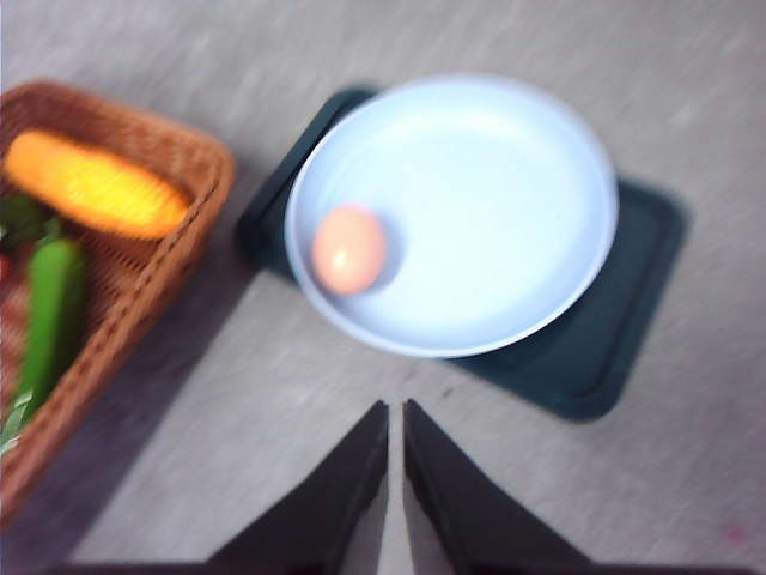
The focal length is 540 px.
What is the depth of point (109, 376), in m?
0.33
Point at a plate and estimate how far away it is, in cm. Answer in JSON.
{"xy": [485, 179], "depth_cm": 36.4}
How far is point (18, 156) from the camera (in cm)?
35.2
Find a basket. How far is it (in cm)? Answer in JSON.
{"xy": [204, 174], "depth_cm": 33.6}
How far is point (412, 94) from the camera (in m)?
0.38
